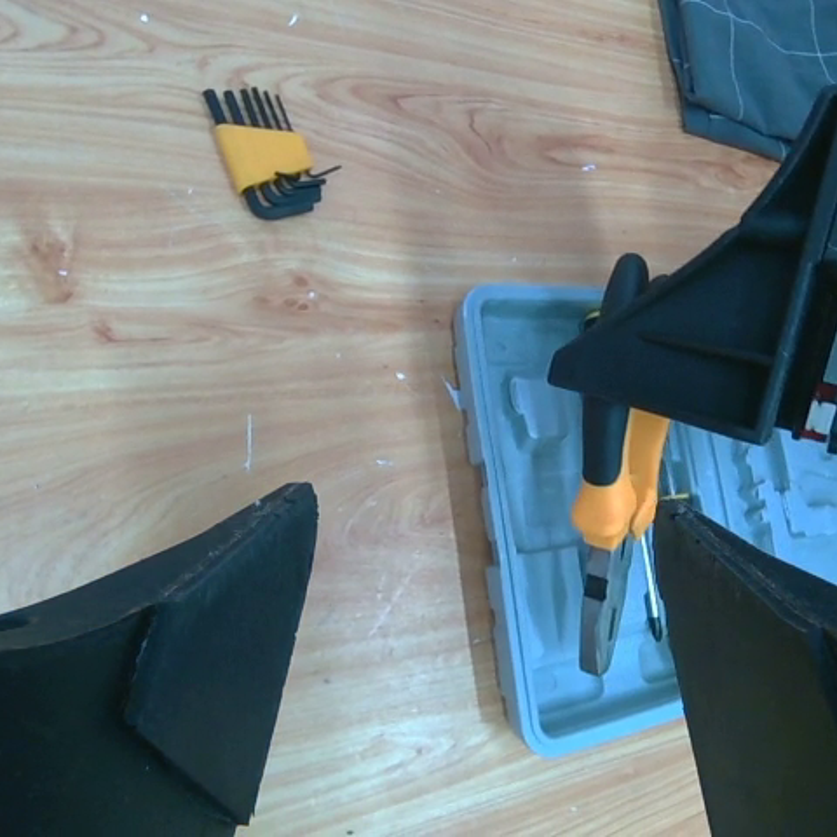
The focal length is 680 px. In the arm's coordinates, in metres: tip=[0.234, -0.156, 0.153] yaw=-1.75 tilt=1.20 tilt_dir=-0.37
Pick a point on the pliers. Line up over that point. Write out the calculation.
Pliers: at (623, 440)
Spot straight below the gripper: (331, 557)
Gap right in the image ≈ 0.081 m
Gap up in the image ≈ 0.040 m
Image right, in the arm's axes = (cos(yaw), sin(yaw)) = (cos(-1.75), sin(-1.75)) = (-0.178, -0.984)
Image up, in the arm's axes = (-sin(yaw), cos(yaw)) = (0.984, -0.178)
Move = gap right × image right + gap up × image up = 0.081 × (-0.178, -0.984) + 0.040 × (0.984, -0.178) = (0.025, -0.087) m
New position = tip + move = (0.234, -0.156) + (0.025, -0.087) = (0.259, -0.243) m
Distance to move = √(0.025² + (-0.087)²) = 0.091 m
Lined up already (within 0.02 m)? 0.091 ≥ 0.02, so no
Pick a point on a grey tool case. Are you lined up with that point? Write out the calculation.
Grey tool case: at (806, 504)
Spot straight below the gripper: (331, 557)
Gap right in the image ≈ 0.257 m
Gap up in the image ≈ 0.042 m
Image right, in the arm's axes = (cos(yaw), sin(yaw)) = (cos(-1.75), sin(-1.75)) = (-0.178, -0.984)
Image up, in the arm's axes = (-sin(yaw), cos(yaw)) = (0.984, -0.178)
Move = gap right × image right + gap up × image up = 0.257 × (-0.178, -0.984) + 0.042 × (0.984, -0.178) = (-0.004, -0.260) m
New position = tip + move = (0.234, -0.156) + (-0.004, -0.260) = (0.230, -0.416) m
Distance to move = √((-0.004)² + (-0.260)²) = 0.260 m
Lined up (within 0.02 m)? 0.260 ≥ 0.02, so no
